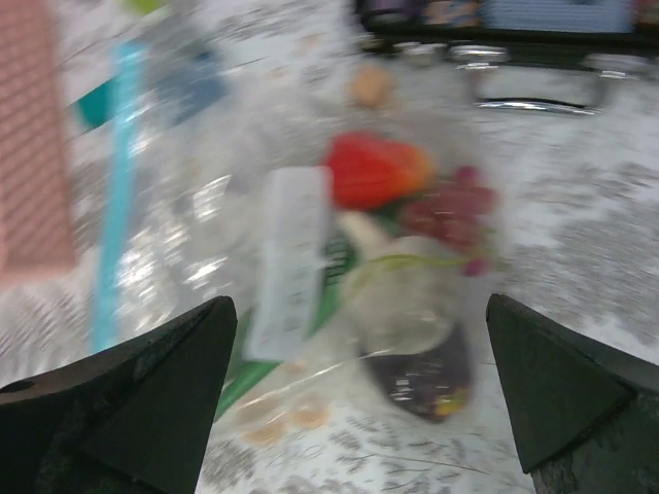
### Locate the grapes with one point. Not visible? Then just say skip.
(451, 211)

